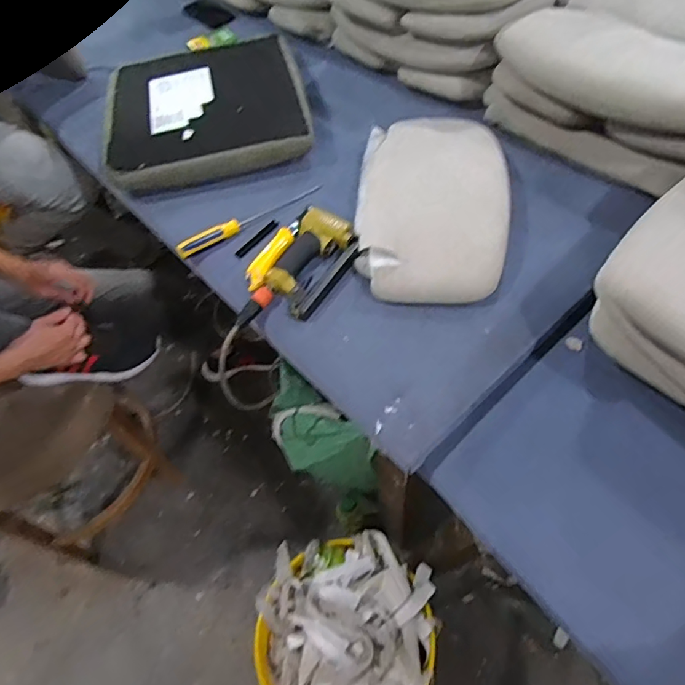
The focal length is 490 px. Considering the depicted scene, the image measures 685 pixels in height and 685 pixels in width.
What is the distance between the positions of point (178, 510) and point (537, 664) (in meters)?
0.988

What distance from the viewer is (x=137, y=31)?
141.2 centimetres

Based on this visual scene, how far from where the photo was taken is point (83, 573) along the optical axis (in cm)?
137.9

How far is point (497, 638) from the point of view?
1.183 metres

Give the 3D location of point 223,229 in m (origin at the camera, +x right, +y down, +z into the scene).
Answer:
(-0.210, -0.200, 0.868)

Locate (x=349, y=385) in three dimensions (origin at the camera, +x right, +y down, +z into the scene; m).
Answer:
(0.010, 0.061, 0.691)

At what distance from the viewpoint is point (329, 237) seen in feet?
2.714

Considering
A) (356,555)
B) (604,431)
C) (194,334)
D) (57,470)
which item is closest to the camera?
(604,431)

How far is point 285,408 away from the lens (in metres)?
1.041

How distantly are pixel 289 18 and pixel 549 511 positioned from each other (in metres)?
1.253

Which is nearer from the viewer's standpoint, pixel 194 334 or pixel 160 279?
pixel 194 334

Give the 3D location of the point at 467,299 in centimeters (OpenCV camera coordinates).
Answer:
(19.0, -6.5, 74.6)

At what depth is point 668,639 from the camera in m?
0.556

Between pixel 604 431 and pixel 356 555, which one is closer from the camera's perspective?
pixel 604 431

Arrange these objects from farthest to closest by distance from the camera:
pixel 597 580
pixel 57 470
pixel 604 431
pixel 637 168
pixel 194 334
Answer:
pixel 194 334 → pixel 57 470 → pixel 637 168 → pixel 604 431 → pixel 597 580

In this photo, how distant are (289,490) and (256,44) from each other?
1.164 m

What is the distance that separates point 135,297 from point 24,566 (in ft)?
2.866

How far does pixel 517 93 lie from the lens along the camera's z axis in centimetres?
91.7

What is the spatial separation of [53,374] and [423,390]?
70.1cm

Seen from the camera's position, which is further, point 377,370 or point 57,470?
point 57,470

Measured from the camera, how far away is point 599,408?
689 millimetres

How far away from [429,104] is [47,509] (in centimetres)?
147.7

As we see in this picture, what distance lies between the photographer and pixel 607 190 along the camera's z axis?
86.7 cm
